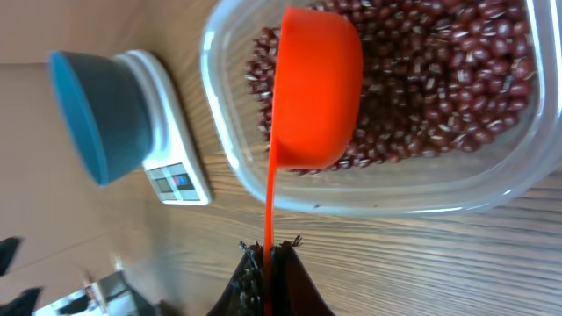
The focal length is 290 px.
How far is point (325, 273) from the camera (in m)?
0.261
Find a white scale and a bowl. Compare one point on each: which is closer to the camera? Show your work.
White scale: at (170, 163), depth ≈ 38.1 cm
Bowl: at (383, 194), depth ≈ 11.8 cm
Comparison: 11.8 < 38.1
Answer: bowl
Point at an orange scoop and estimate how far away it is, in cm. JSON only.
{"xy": [319, 74], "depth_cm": 9.7}
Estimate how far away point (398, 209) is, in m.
0.109
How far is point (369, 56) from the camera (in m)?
0.149
